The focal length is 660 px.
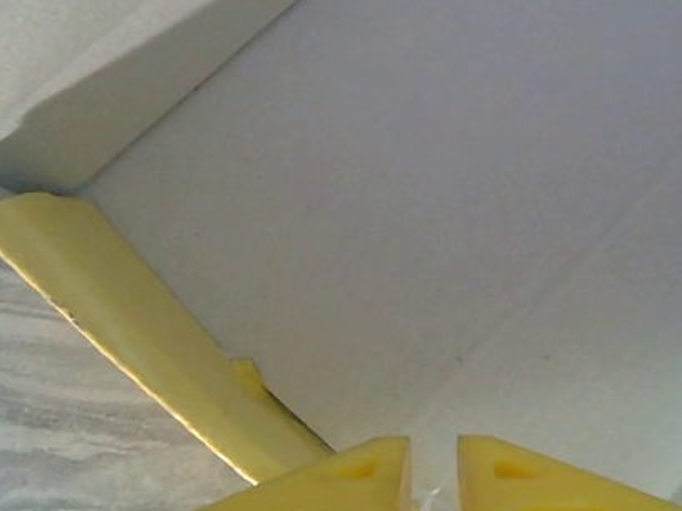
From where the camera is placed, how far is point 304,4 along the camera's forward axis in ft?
0.412

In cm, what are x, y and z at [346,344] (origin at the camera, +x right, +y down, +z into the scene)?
(0.1, 1.7, 12.7)

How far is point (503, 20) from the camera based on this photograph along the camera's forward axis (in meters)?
0.131

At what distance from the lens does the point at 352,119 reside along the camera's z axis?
0.417 ft

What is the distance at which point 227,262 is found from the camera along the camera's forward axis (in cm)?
12.4

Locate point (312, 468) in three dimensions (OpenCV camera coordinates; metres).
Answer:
(-0.003, 0.026, 0.082)

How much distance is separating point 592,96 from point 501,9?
27mm

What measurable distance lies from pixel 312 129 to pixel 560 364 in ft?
0.227

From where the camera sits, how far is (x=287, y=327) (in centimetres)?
12.6

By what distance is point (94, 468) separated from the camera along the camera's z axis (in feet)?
0.403

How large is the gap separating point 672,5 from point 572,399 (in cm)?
8.9

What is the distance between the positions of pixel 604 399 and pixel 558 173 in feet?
0.160

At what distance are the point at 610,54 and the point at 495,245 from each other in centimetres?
4.9

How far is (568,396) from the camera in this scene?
0.438ft

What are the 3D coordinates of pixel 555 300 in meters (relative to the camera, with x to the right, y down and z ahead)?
(0.045, 0.009, 0.133)

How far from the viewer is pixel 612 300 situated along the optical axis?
135 mm

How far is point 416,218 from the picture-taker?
0.129 meters
